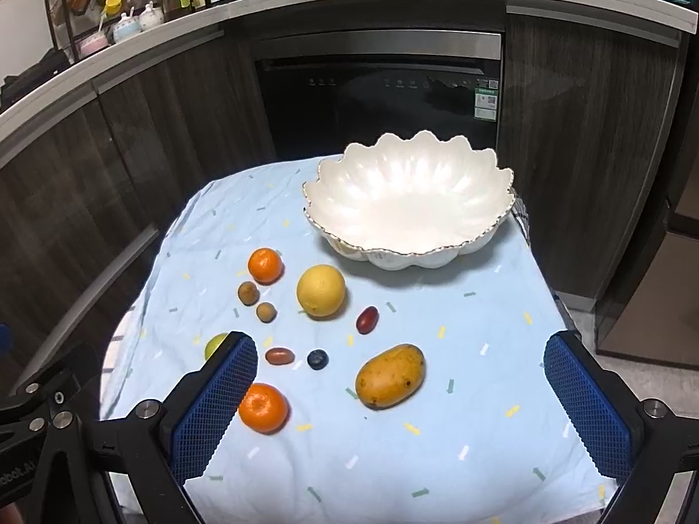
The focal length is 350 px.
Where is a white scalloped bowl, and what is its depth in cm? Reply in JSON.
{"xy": [421, 200], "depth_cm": 52.9}
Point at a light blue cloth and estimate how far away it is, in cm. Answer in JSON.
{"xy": [481, 455], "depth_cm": 25.1}
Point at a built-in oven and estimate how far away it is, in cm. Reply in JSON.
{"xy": [332, 89], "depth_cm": 72.4}
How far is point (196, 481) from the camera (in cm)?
22.8
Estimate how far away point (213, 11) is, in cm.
59.4
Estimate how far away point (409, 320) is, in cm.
37.3
